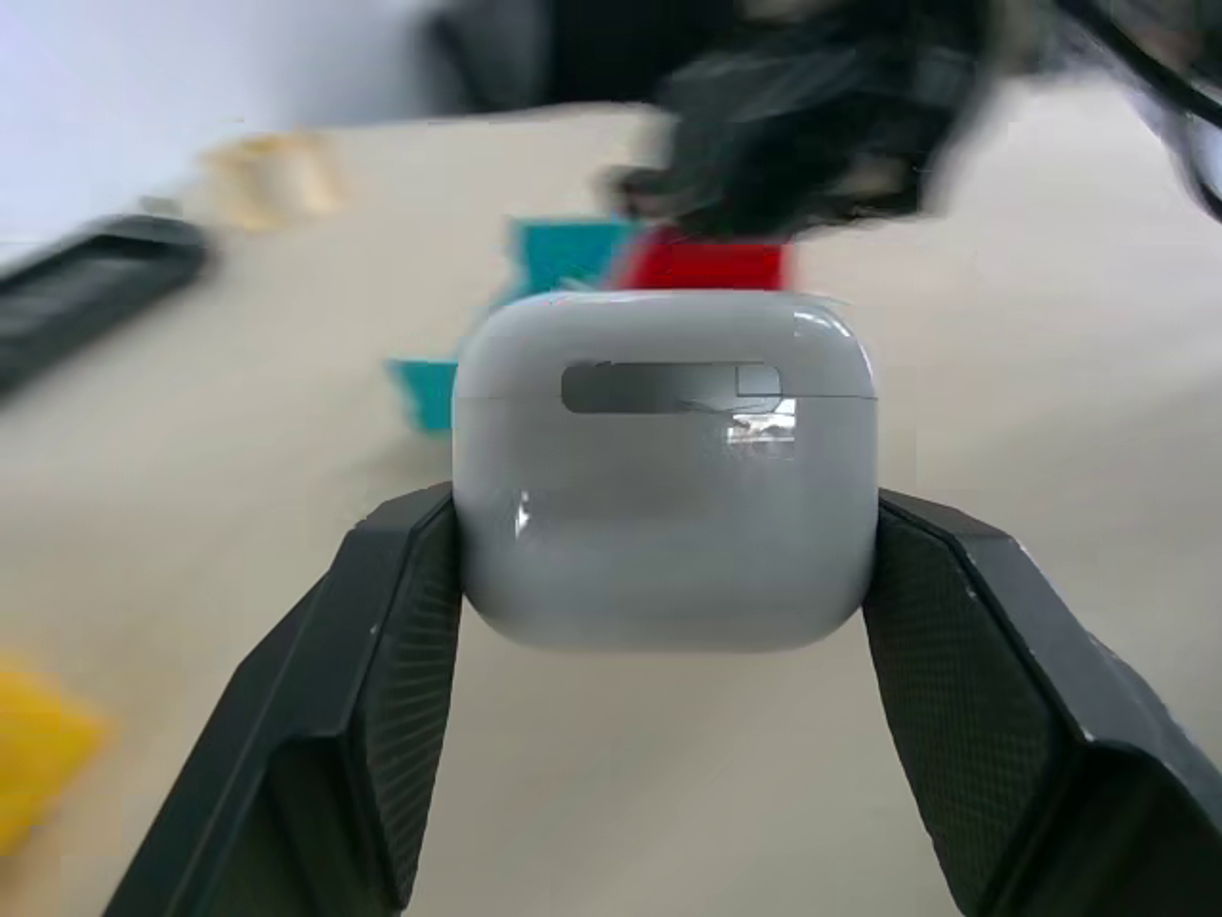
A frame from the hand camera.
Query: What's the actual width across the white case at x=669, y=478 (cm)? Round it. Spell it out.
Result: Five centimetres.
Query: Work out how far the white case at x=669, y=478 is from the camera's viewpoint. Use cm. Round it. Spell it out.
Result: Nine centimetres.
